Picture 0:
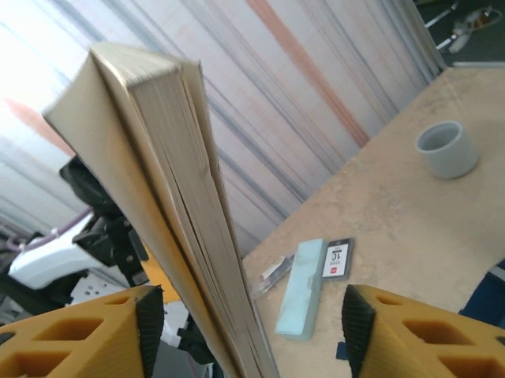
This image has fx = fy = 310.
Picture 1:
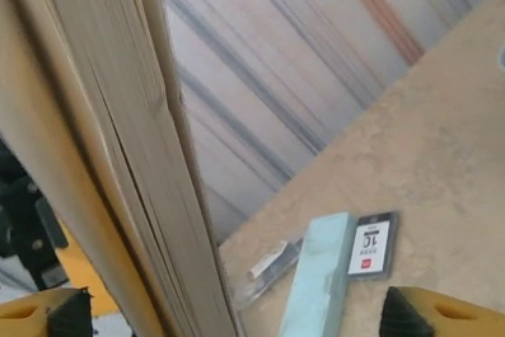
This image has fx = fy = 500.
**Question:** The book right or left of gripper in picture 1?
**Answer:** left

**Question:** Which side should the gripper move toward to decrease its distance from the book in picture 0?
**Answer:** left

